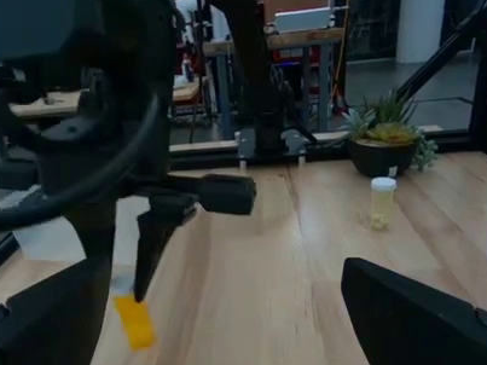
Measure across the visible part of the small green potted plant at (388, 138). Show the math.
True span ≈ 12.2 cm
Opposite edges: (375, 103), (401, 173)
Span in pixels = √((401 - 375)² + (173 - 103)²) = 75 px
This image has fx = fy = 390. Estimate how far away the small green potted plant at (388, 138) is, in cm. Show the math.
Distance = focal length × true span / span in pixels = 390 × 12.2 / 75 = 63.4 cm
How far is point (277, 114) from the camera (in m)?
0.695
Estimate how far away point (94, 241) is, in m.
0.280
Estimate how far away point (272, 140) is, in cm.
72.0
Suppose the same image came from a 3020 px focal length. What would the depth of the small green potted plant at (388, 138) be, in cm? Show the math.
Distance = focal length × true span / span in pixels = 3020 × 12.2 / 75 = 491.3 cm
